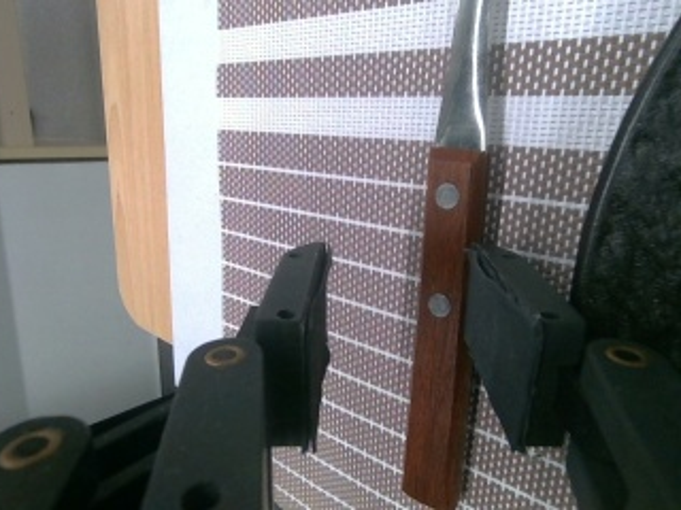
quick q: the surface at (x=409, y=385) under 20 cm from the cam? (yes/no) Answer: Yes.
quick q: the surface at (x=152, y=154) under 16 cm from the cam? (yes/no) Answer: No.
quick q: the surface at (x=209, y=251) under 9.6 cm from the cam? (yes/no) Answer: No.
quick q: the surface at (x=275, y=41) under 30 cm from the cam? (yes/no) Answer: Yes.
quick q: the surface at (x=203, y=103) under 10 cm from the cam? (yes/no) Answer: No.
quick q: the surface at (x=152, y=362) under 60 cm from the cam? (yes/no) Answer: No.
